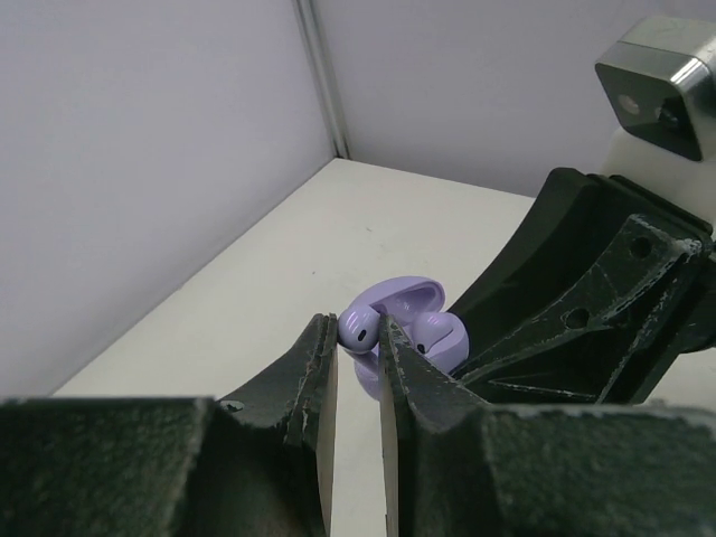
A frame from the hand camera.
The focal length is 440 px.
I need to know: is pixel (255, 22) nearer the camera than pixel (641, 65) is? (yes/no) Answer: No
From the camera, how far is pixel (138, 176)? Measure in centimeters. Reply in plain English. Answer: In camera coordinates, pixel (138, 176) has a depth of 61.0 centimetres.
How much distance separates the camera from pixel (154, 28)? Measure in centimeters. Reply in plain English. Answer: Measured from the camera, pixel (154, 28) is 56.9 centimetres away.
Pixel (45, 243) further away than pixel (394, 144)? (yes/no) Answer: No
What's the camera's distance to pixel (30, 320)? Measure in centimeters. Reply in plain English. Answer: Pixel (30, 320) appears at a camera distance of 55.7 centimetres.
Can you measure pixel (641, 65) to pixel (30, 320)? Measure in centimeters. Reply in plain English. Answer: The distance separating pixel (641, 65) and pixel (30, 320) is roughly 67.3 centimetres.
